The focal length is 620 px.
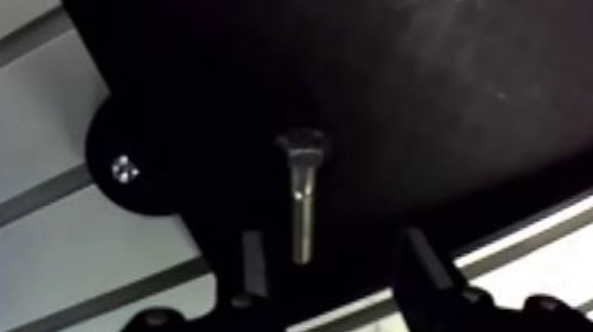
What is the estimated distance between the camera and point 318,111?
0.196 metres

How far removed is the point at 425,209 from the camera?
21.7 cm

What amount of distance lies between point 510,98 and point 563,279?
3.71 inches

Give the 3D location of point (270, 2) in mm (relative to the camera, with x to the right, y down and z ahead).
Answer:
(-7, -49, 179)

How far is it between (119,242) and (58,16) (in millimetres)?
82

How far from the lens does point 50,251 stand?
20.9 centimetres

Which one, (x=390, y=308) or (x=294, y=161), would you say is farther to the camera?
(x=390, y=308)

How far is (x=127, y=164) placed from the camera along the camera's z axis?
188 mm

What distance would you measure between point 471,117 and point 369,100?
0.124 feet

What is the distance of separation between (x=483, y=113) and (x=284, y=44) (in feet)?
0.238

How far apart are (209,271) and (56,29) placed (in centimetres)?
10.4

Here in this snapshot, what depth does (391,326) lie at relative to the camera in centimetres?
24.3

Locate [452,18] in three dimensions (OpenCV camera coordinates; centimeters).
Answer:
(5.0, -4.7, 18.9)

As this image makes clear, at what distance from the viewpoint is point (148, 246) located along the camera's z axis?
21.2 cm

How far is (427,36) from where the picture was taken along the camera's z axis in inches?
7.49

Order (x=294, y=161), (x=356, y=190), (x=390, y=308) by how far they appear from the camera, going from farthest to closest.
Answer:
(x=390, y=308)
(x=356, y=190)
(x=294, y=161)

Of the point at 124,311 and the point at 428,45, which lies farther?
the point at 124,311

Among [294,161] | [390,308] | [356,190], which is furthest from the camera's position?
[390,308]

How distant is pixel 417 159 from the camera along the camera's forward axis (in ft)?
0.683

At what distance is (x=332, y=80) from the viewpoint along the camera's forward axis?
0.192m

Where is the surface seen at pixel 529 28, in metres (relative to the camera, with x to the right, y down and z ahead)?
(0.079, -0.046, 0.193)

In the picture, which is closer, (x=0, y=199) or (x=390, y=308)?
(x=0, y=199)

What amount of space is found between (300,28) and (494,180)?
0.296 ft
